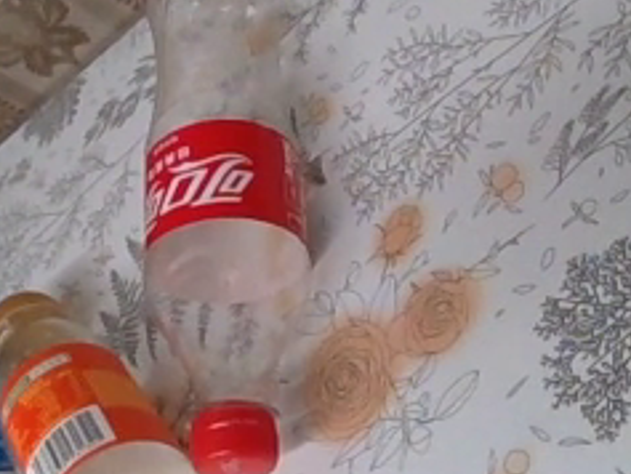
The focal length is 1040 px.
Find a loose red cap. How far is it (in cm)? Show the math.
Location: (232, 438)
Opposite edges: (187, 442), (280, 442)
Size in pixels = 280 − 187 = 93 px
Physical size ≈ 3.1 cm
Depth = focal length × physical size / size in pixels = 1040 × 3.1 / 93 = 34.7 cm
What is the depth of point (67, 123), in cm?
59.5
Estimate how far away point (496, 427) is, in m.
0.32
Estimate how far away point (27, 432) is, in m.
0.39
